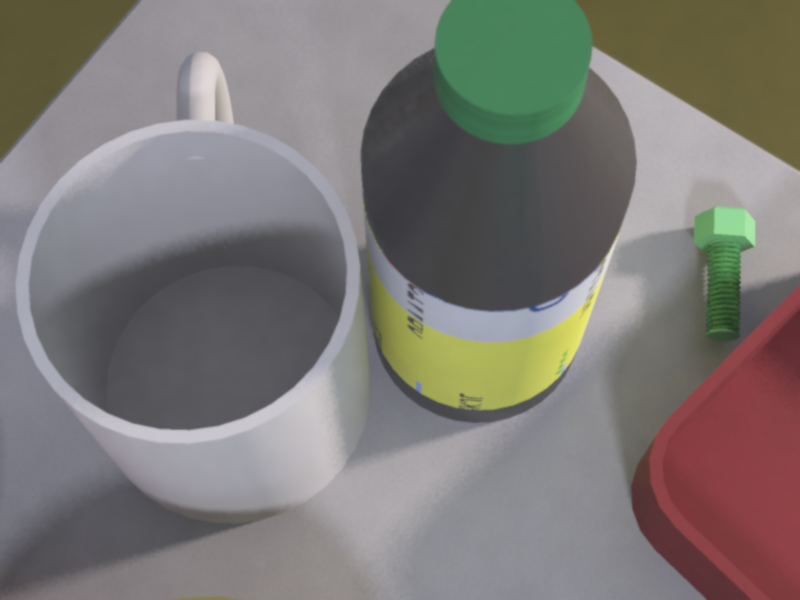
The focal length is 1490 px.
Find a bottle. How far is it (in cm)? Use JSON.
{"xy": [492, 206], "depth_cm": 30.6}
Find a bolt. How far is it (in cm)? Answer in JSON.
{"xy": [723, 265], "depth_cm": 43.5}
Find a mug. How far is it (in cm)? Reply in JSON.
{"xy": [202, 310], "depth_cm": 44.0}
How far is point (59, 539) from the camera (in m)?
0.422
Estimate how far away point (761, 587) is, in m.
0.413
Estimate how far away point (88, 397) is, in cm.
39.8
